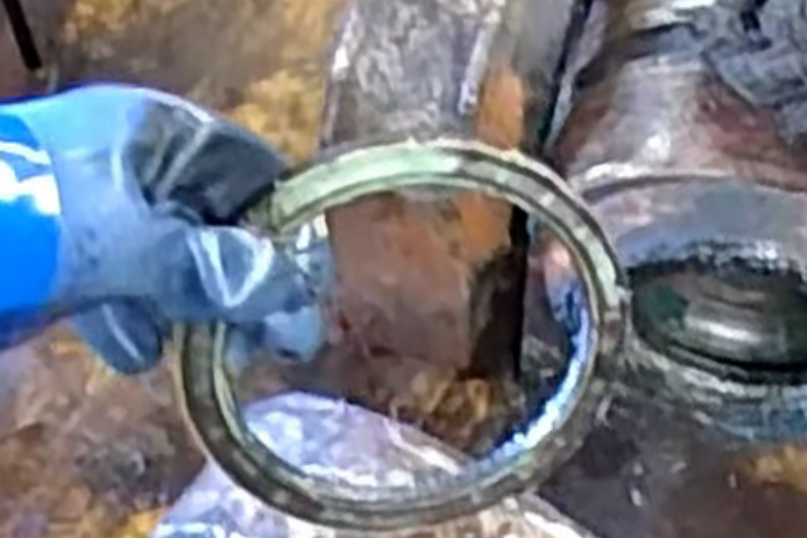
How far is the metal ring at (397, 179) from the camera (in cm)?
52.5
